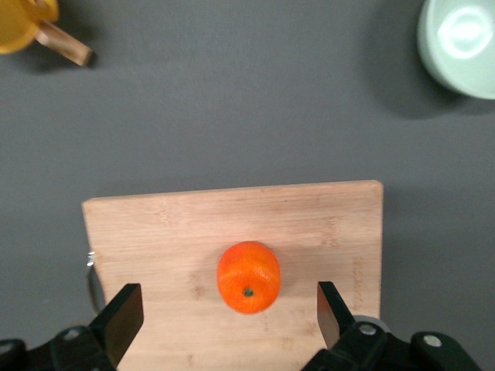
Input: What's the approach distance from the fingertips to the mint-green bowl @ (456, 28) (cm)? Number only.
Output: 14.1
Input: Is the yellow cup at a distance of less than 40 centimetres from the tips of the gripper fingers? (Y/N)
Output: Y
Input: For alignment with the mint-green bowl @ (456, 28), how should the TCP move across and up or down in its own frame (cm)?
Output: right by 20.9, up by 20.5
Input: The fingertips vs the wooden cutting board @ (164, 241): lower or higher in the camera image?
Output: lower
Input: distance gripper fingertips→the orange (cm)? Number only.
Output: 12.7
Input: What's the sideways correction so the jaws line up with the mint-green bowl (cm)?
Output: right by 20.9
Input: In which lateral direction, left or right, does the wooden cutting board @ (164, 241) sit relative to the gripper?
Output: left
